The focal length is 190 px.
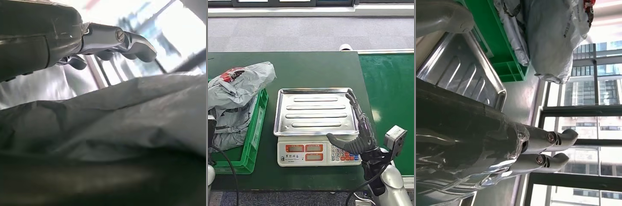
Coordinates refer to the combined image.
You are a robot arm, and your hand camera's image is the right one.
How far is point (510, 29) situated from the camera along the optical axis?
1.447ft

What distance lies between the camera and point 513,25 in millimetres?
442

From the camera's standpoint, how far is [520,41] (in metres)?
0.470

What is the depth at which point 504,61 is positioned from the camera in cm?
50.6

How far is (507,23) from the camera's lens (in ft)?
1.423

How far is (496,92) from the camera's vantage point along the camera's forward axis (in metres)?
0.490
